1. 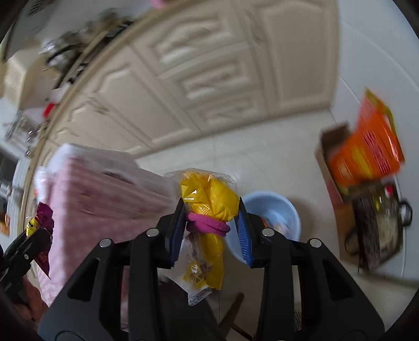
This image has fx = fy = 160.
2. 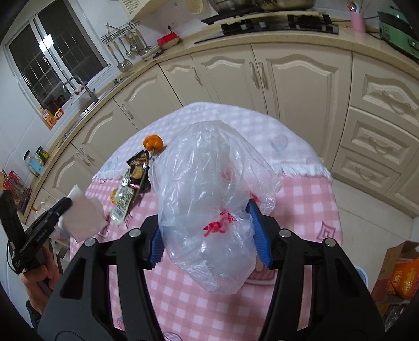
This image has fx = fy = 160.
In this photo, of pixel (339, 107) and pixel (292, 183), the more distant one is pixel (339, 107).
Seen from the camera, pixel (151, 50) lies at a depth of 126.4cm.
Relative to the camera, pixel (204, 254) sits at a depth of 8.5cm.
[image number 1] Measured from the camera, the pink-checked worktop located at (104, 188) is 27.7cm away.
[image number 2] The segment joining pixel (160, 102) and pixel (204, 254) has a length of 128.0cm.
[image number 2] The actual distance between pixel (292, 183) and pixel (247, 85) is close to 68.3cm.
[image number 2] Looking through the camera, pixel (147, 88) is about 106.3cm away.
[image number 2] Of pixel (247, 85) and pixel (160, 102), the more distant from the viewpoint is pixel (160, 102).
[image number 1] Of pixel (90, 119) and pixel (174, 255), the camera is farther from pixel (90, 119).
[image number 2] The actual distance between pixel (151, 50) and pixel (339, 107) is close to 163.3cm.
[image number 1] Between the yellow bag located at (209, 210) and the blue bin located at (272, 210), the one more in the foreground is the yellow bag.
